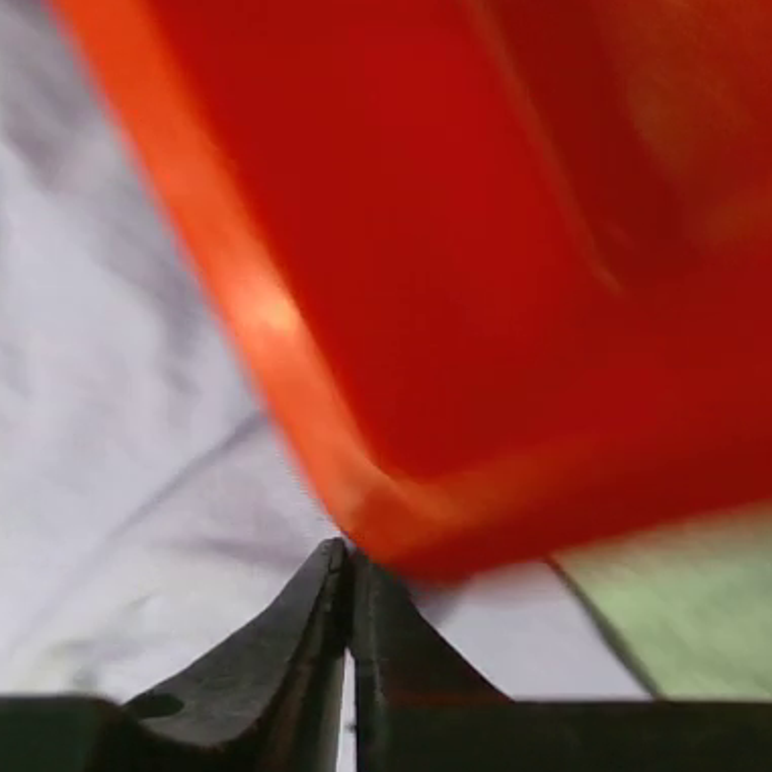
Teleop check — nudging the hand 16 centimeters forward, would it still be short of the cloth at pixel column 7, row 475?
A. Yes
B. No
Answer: B
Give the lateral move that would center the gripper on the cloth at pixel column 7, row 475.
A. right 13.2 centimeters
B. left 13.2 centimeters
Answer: B
